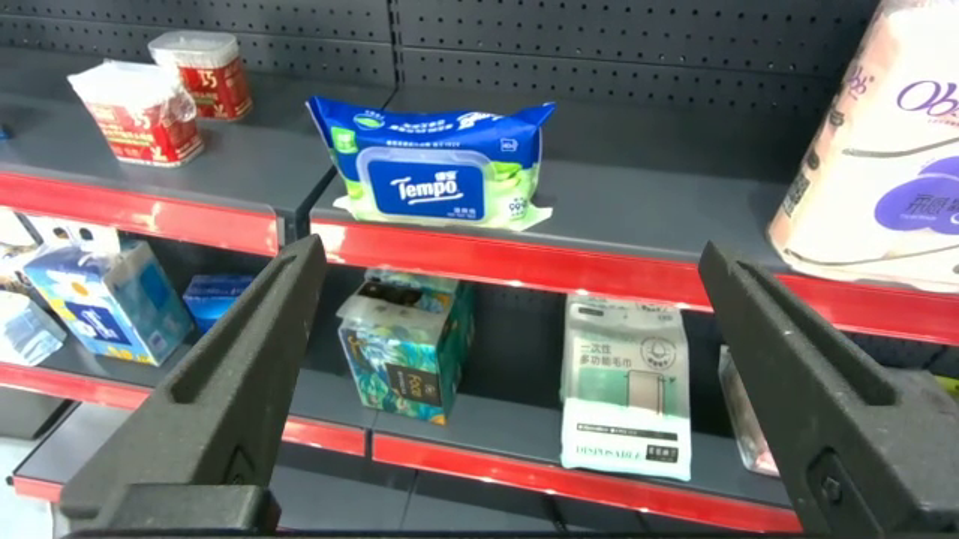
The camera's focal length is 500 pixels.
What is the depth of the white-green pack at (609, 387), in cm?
68.7
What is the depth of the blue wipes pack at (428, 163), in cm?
40.4
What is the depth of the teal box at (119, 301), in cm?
70.4
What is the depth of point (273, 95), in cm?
62.6
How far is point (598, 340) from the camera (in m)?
0.736
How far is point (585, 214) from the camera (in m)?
0.451
